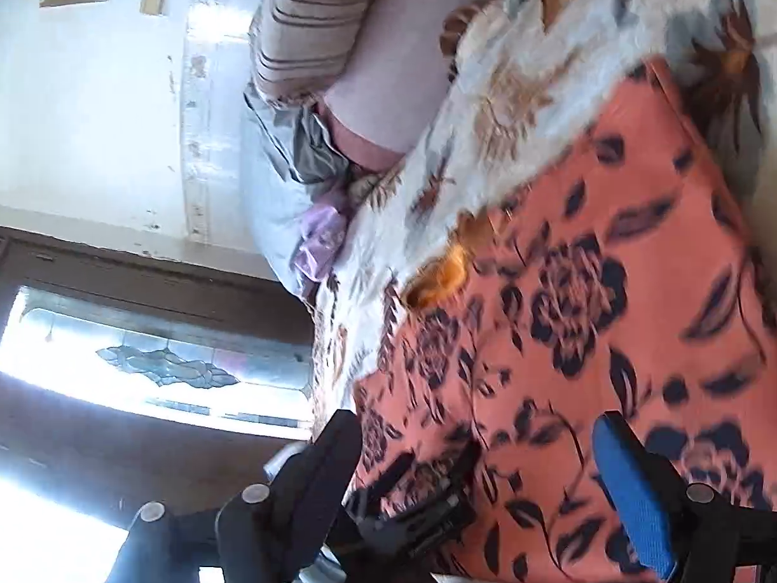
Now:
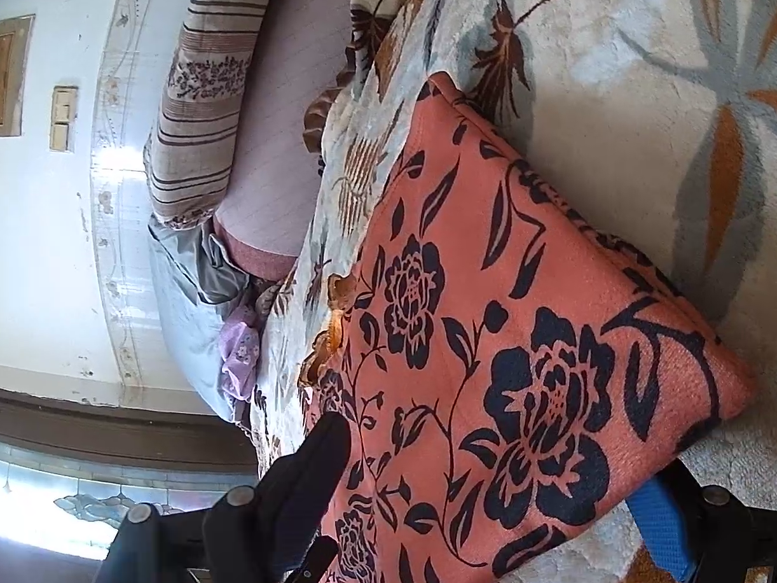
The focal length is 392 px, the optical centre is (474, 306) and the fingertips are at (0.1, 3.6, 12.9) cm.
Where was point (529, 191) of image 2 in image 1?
[762, 305]
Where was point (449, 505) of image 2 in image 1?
[561, 518]
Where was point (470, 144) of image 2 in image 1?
[698, 185]
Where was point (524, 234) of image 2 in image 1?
[741, 343]
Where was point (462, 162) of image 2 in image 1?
[684, 201]
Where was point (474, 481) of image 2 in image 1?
[595, 513]
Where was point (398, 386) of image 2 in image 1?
[535, 378]
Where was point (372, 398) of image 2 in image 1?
[497, 370]
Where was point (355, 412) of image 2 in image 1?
[470, 374]
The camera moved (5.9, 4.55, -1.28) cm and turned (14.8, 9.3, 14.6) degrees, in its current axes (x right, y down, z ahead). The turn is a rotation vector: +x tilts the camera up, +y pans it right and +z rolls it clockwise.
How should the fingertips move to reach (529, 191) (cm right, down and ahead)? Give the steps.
Same point in image 1: (762, 305)
Lens distortion: too large to triangulate
Estimated depth ≈ 13.3 cm
Right of the camera ≈ 2.0 cm
Down from the camera ≈ -4.0 cm
Offset = (right, down, depth) − fingertips = (2.0, -4.0, 13.3) − (0.1, 3.6, 12.9) = (1.9, -7.6, 0.4) cm
Between the fingers? no
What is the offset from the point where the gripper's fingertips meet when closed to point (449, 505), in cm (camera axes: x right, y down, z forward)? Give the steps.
Same point in image 1: (561, 518)
Lens distortion: too large to triangulate
Estimated depth ≈ 15.3 cm
Right of the camera ≈ -1.1 cm
Down from the camera ≈ 8.5 cm
Offset = (right, down, depth) − fingertips = (-1.1, 8.5, 15.3) − (0.1, 3.6, 12.9) = (-1.2, 4.9, 2.4) cm
Between the fingers? no
